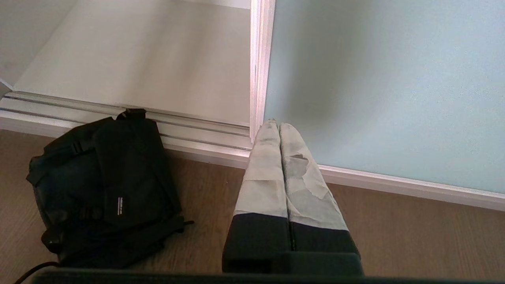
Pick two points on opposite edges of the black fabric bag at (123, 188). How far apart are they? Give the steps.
Real size ≈ 30.5 cm
Opposite edges: (42, 218), (171, 171)
Apparent size = √((171 - 42)² + (218 - 171)²) = 137 px
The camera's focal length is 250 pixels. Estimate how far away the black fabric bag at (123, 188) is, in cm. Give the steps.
Depth = focal length × real size / apparent size = 250 × 30.5 / 137 = 55.7 cm
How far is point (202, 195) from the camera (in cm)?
66.2
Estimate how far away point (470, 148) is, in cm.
46.8
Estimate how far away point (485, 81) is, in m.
0.344
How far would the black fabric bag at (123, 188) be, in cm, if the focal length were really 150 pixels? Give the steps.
Depth = focal length × real size / apparent size = 150 × 30.5 / 137 = 33.4 cm
